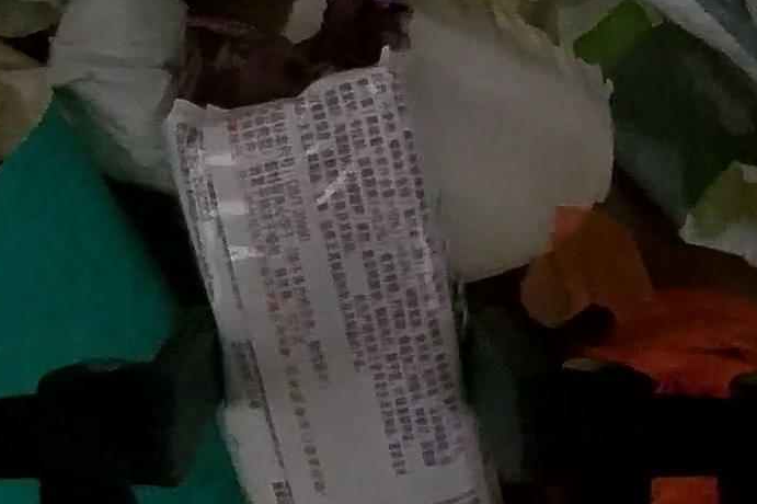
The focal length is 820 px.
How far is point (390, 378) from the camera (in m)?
0.130
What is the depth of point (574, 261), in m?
0.162
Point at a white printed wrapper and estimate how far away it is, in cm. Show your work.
Pixel: (351, 425)
Edge pixels: (224, 345), (452, 300)
Apparent size = sqrt((452 - 224)^2 + (345 - 300)^2) = 232 px
Physical size ≈ 3.8 cm
Depth = focal length * physical size / apparent size = 820 * 3.8 / 232 = 13.4 cm
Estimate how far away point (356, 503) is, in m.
0.132
